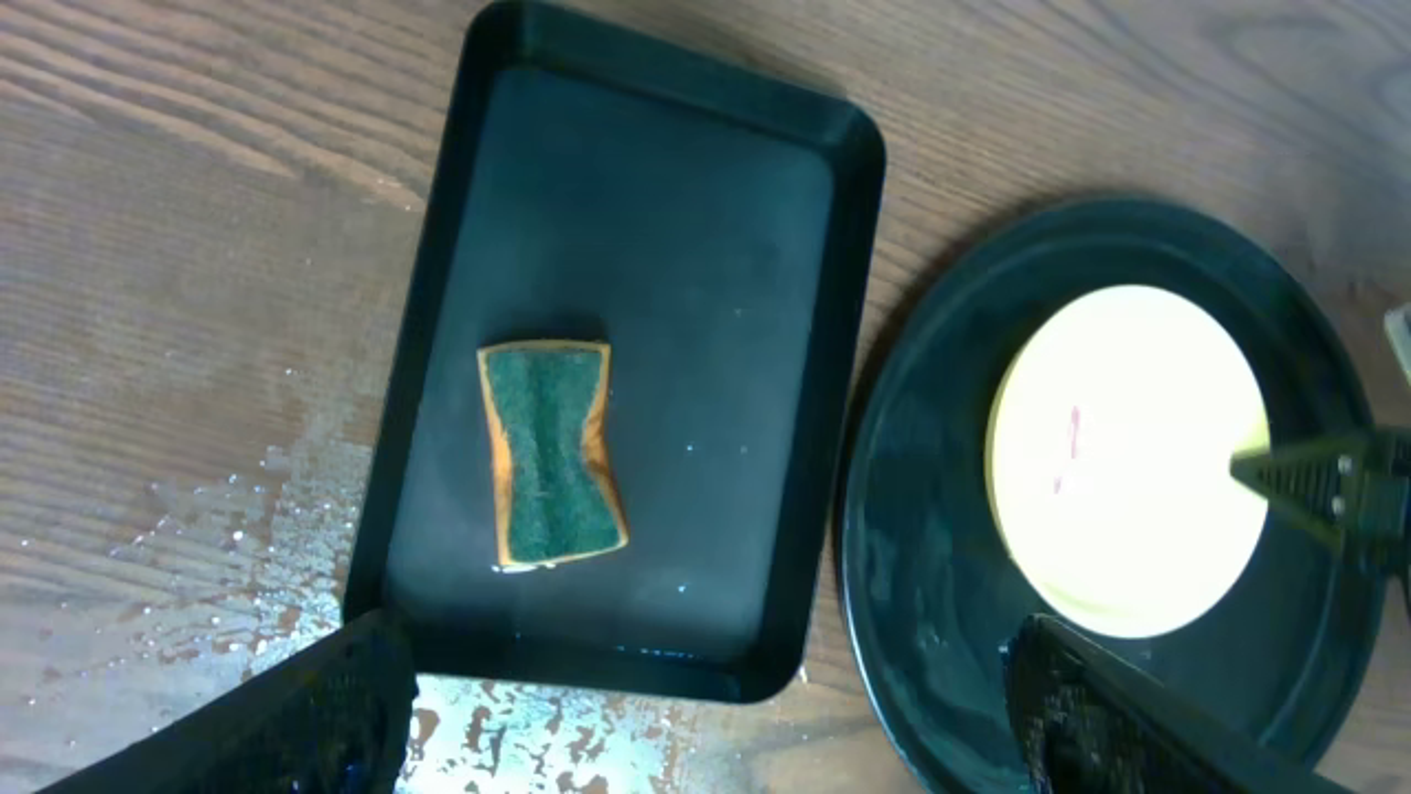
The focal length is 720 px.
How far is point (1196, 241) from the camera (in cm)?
41.0
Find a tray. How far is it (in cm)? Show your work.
Position in the image: (658, 186)
Edges: (560, 682), (696, 55)
Span in the image = √((696 − 560)² + (682 − 55)²) = 642 px
Physical span ≈ 27.5 cm
Distance = focal length × physical span / span in the image = 720 × 27.5 / 642 = 30.8 cm
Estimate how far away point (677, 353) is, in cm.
33.8
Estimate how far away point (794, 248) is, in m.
0.355
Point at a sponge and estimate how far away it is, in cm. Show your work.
Position in the image: (561, 526)
Edges: (542, 340), (563, 561)
Span in the image = √((563 − 542)² + (561 − 340)²) = 222 px
Physical span ≈ 9.1 cm
Distance = focal length × physical span / span in the image = 720 × 9.1 / 222 = 29.5 cm
